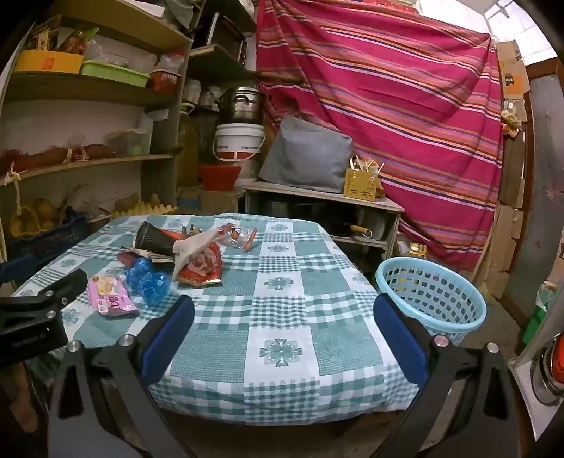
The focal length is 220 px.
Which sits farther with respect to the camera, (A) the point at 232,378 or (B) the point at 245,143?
(B) the point at 245,143

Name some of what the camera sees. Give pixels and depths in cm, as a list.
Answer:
- light blue basket [431, 297]: 42.2 cm
- striped pink cloth [387, 105]: 107.0 cm

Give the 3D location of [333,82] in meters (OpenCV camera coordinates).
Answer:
(0.312, -0.910, 1.076)

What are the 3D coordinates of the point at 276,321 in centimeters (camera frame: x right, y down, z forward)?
(-0.9, 12.0, 27.3)

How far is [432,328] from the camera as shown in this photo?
9.09 inches

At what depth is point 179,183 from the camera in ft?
3.392

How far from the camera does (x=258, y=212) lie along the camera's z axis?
3.836 feet

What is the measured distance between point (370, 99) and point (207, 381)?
1468 mm

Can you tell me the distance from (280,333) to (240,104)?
1.193 meters

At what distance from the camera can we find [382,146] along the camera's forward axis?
44.40 inches

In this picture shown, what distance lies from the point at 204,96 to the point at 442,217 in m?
1.774

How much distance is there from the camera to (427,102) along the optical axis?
0.968 m

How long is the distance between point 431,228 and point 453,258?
35.1cm

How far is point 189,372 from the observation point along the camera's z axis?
176mm

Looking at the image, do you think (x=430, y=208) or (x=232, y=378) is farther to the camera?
(x=430, y=208)

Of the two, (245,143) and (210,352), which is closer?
(210,352)

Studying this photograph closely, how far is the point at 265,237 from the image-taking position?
578mm

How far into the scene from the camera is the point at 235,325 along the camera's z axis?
0.842 feet
